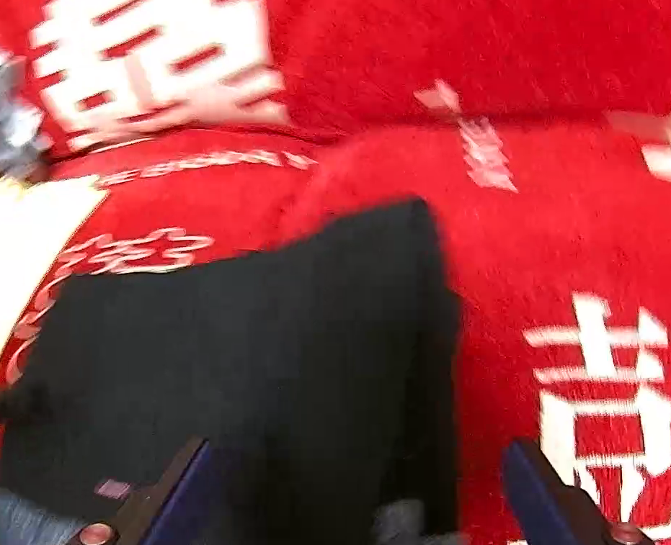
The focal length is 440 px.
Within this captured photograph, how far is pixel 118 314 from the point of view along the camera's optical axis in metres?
0.26

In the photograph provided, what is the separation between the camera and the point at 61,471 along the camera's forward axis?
199 millimetres

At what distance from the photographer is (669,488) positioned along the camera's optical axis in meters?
0.16

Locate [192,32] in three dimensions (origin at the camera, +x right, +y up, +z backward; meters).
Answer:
(-0.171, 0.291, -0.458)

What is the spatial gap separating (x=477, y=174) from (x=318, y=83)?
209 millimetres

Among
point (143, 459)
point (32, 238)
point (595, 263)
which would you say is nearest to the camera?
point (143, 459)

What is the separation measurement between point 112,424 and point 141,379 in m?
0.03

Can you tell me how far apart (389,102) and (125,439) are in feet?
1.32

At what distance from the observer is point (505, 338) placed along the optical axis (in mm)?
248

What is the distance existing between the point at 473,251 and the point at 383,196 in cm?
10.9

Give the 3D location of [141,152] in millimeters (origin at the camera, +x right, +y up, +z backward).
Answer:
(-268, 171, -562)

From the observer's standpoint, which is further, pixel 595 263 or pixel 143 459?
pixel 595 263

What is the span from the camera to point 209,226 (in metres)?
0.42

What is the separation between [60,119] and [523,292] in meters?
0.68

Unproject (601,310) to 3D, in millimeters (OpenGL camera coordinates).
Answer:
(168, -20, -245)

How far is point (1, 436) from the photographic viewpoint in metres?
0.22

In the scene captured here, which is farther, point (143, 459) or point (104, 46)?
point (104, 46)

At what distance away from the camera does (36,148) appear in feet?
1.93

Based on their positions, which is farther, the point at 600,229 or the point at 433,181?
the point at 433,181

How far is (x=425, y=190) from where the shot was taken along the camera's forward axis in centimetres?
37.6

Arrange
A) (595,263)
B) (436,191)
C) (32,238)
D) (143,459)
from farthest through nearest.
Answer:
(32,238) > (436,191) > (595,263) > (143,459)

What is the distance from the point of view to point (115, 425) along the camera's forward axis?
213 millimetres

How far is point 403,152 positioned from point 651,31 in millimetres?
284
